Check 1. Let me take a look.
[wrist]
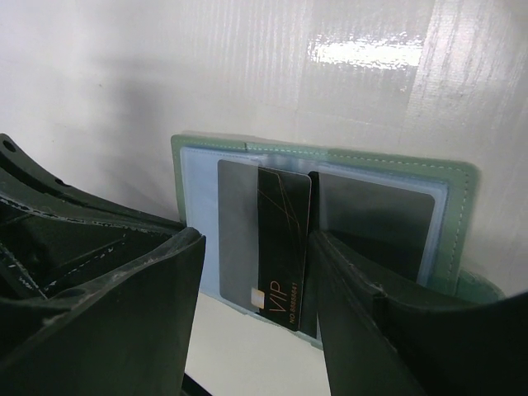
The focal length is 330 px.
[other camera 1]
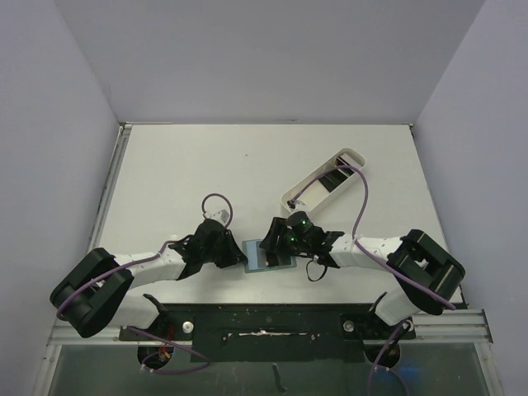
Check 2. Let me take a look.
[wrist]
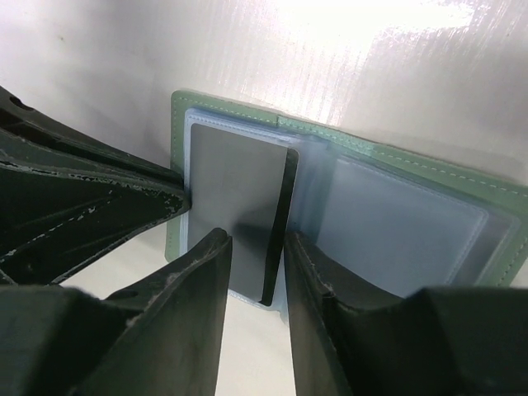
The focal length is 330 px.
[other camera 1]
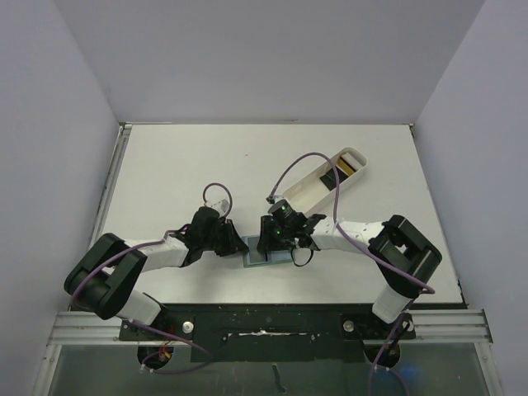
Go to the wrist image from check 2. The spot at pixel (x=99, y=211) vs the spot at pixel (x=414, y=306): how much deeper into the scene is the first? 10.7 cm
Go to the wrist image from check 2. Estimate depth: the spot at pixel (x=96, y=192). 13.6 cm
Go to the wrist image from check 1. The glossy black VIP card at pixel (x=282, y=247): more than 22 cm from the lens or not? No
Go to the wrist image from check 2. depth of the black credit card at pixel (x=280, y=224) 15.3 cm
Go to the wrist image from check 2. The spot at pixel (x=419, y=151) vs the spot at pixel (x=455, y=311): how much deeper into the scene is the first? 9.1 cm
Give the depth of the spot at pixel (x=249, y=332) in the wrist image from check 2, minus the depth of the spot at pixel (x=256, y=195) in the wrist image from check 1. 3.5 cm
